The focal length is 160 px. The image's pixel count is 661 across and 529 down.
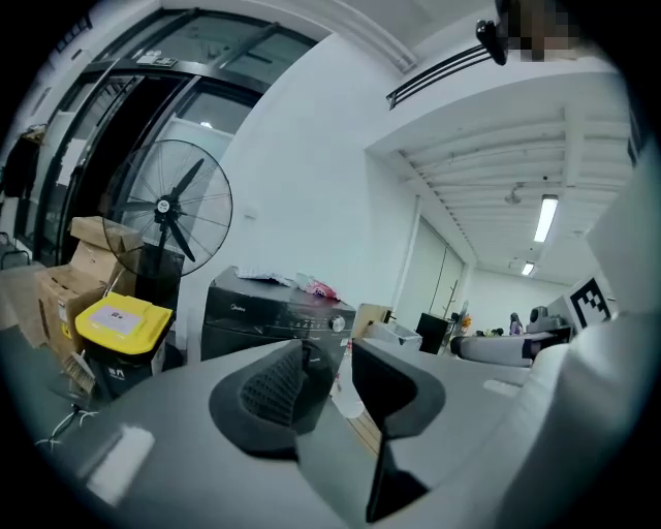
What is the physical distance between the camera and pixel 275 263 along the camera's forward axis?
3.993 feet

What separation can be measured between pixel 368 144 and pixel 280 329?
6.395 ft

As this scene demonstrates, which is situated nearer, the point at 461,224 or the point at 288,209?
the point at 288,209

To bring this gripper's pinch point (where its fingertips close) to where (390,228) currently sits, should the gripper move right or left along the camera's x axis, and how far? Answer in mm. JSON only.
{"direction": "right", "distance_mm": 757}

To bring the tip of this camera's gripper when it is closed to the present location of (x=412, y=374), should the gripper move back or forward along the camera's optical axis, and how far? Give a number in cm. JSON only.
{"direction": "back", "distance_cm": 4.6}

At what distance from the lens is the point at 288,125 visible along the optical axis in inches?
42.44

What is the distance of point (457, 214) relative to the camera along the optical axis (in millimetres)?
2447

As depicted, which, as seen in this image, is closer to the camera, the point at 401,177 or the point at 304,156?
the point at 304,156

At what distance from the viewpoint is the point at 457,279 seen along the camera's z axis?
12.683ft

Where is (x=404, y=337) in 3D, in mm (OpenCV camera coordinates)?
(771, 755, 1431)

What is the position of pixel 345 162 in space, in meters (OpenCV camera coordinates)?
(0.161, -1.020, 1.401)

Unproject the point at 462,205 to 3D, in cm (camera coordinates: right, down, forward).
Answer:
(227.1, -101.2, 210.1)

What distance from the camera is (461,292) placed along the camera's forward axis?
3963mm

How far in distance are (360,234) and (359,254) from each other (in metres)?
0.218

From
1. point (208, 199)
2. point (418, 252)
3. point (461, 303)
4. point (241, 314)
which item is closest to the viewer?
point (241, 314)

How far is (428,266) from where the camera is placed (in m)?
2.787

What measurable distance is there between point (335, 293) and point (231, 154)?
125.3cm

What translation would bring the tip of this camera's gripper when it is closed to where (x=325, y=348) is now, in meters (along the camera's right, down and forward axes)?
(-0.023, 0.303, 0.499)

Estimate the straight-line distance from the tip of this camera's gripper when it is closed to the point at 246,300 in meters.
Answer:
0.439

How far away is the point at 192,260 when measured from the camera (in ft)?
2.400

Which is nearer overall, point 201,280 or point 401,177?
point 201,280

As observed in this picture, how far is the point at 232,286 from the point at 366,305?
60.44 inches

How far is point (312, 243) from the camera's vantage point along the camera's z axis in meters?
1.351

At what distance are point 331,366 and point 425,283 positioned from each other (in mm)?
2866

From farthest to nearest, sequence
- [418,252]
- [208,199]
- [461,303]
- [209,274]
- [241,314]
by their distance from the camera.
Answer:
[461,303] → [418,252] → [209,274] → [208,199] → [241,314]

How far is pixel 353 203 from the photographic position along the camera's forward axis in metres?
1.509

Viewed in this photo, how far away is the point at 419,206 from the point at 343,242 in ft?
4.955
